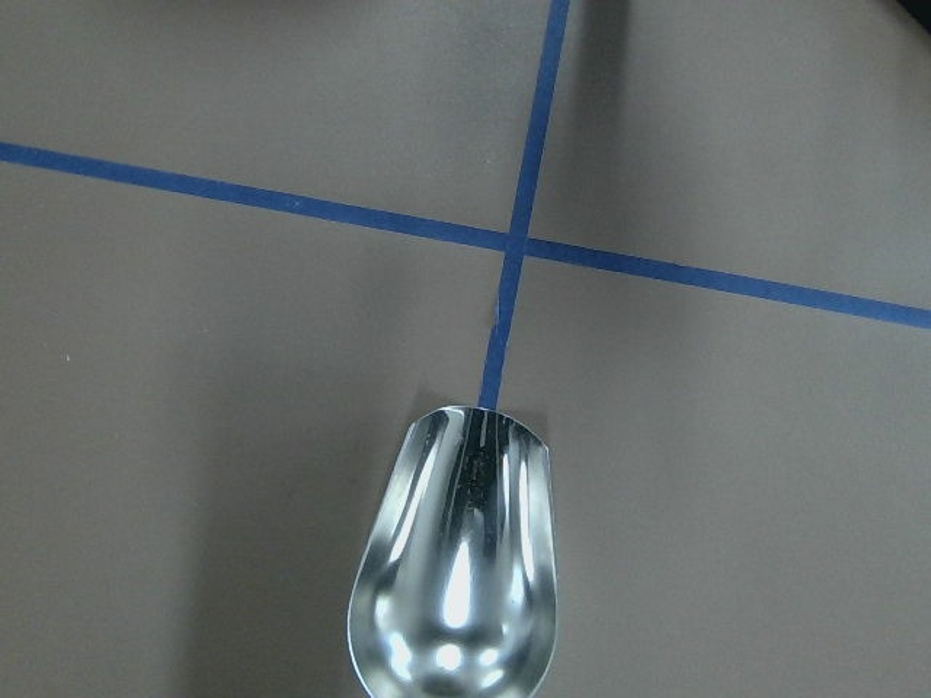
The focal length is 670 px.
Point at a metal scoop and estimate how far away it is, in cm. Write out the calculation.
Position in the image: (454, 592)
Edges: (365, 552), (553, 552)
Size in the image = 553 - 365 = 188 px
Actual size ~ 9.1 cm
Distance from the camera = focal length * actual size / size in the image = 670 * 9.1 / 188 = 32.4 cm
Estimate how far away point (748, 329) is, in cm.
35.7
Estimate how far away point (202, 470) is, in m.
0.346
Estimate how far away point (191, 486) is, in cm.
34.6
